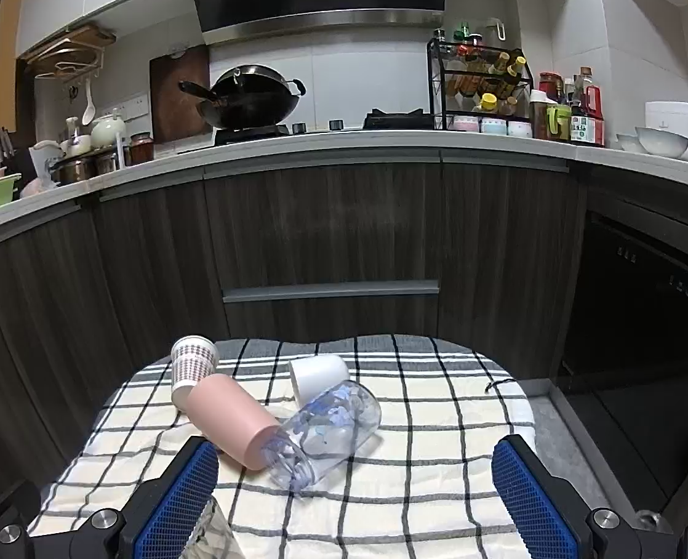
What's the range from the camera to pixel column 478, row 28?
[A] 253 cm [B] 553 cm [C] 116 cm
C
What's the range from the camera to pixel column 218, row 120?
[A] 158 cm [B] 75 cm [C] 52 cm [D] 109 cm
D
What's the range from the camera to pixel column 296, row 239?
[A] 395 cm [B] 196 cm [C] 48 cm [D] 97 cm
D
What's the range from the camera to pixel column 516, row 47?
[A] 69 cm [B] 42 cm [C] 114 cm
C
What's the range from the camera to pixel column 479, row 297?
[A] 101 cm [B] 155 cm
A
